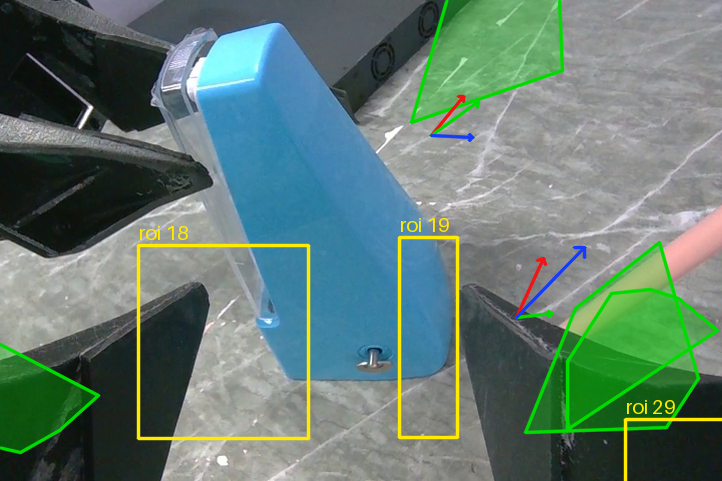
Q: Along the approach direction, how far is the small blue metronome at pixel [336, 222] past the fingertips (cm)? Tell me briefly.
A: About 3.7cm, forward only.
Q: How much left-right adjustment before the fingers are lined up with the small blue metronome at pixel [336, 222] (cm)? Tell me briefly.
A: 0.1cm to the right to line up with the small blue metronome at pixel [336, 222].
